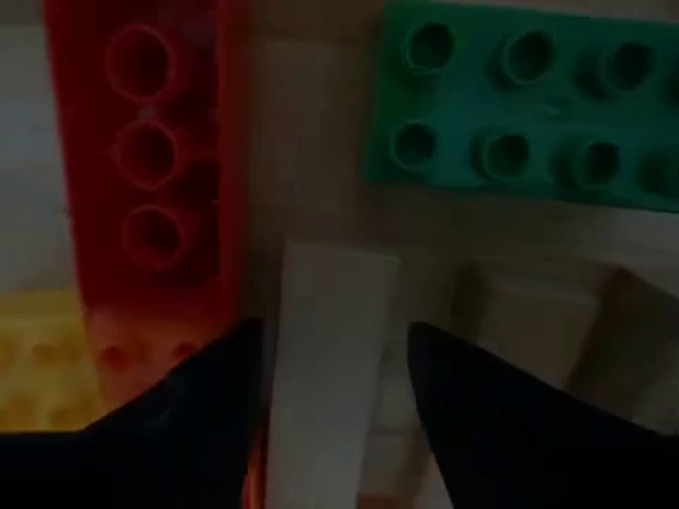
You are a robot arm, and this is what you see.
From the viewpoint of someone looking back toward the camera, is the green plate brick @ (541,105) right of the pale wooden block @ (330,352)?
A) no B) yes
A
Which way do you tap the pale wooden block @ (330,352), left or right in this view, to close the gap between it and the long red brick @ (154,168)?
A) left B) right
A
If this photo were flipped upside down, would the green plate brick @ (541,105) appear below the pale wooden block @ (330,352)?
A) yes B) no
A
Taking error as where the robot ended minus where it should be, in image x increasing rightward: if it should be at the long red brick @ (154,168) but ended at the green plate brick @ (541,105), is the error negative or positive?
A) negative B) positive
B
